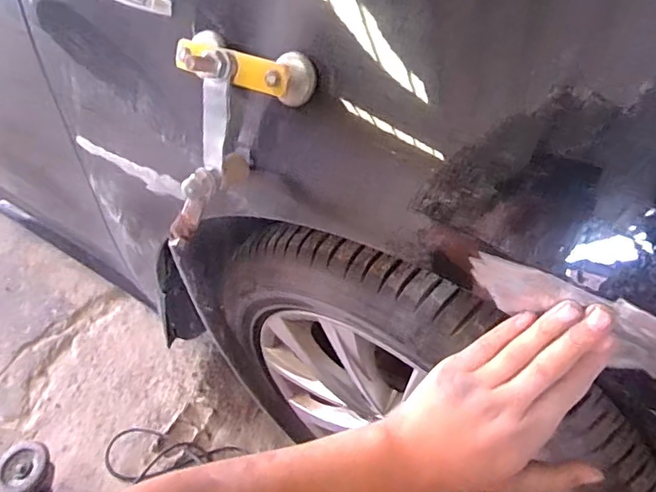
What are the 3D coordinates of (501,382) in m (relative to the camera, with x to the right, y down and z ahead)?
(0.114, 0.089, 0.330)

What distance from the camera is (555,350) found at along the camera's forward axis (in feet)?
1.016

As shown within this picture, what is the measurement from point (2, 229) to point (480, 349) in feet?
4.907

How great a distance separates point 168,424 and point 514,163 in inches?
36.58

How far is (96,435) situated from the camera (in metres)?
1.002

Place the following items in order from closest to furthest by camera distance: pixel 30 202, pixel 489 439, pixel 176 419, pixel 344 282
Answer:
pixel 489 439
pixel 344 282
pixel 176 419
pixel 30 202

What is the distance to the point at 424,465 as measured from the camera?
13.34 inches

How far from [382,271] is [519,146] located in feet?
0.635

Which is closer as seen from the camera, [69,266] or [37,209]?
[69,266]

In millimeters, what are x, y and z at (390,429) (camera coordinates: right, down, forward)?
(45, 132, 361)

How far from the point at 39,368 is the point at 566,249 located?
1167 mm

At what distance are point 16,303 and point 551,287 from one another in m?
1.299

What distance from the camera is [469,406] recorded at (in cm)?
33.9

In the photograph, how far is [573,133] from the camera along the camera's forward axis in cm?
28.1

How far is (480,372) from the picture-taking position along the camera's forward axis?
33.9 centimetres

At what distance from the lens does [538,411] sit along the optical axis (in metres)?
0.324

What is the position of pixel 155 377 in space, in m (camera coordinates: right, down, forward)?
(-0.373, 0.285, 1.083)

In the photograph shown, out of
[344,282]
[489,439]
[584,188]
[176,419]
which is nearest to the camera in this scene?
[584,188]

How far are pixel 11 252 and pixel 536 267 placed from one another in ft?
4.793

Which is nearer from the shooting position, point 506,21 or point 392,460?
point 392,460

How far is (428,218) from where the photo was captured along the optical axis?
1.071 feet

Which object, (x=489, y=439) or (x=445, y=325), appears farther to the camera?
(x=445, y=325)

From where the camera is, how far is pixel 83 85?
1.626 ft
